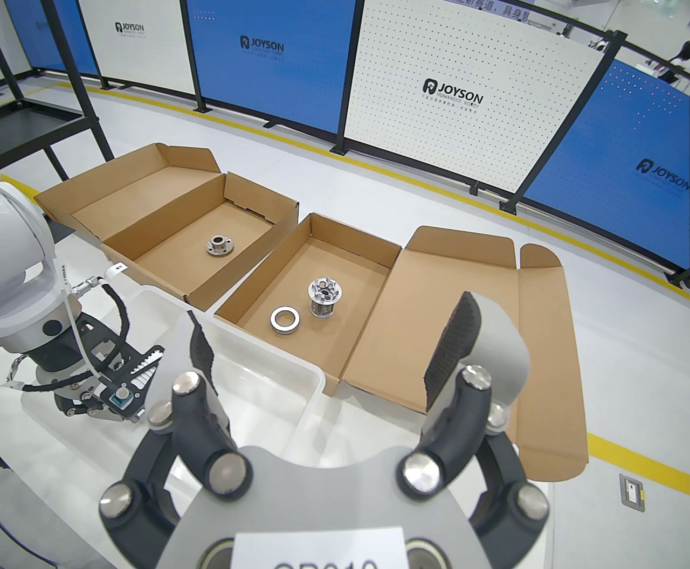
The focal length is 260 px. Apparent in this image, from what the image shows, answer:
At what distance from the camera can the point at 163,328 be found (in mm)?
411

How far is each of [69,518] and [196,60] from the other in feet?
8.550

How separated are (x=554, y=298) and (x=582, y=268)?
150.7 cm

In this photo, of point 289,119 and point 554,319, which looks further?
point 289,119

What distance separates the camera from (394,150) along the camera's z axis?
1.737 metres

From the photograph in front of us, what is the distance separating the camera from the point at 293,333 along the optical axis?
0.446 meters

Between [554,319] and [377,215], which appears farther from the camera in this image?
[377,215]

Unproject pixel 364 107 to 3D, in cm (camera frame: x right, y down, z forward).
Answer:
(18.5, -117.7, 161.2)

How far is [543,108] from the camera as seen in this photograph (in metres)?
1.248

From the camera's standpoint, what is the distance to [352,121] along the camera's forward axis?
169.9 centimetres

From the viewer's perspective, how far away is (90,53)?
80.81 inches

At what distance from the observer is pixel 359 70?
4.837 feet

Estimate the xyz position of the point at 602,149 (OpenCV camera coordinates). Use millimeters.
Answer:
(1411, -754, 1234)

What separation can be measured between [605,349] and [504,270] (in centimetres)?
118.1

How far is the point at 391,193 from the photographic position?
1558 millimetres

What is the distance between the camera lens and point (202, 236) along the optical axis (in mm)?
563

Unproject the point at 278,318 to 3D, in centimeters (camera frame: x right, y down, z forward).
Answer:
(-10.1, 5.2, 46.0)

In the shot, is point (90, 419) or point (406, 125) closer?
point (90, 419)

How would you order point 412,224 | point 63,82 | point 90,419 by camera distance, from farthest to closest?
1. point 63,82
2. point 412,224
3. point 90,419

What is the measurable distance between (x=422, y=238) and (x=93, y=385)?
50.6 cm

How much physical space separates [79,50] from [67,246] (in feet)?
10.498

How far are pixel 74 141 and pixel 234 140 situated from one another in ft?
3.184

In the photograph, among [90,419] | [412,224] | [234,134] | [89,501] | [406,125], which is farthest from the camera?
[234,134]
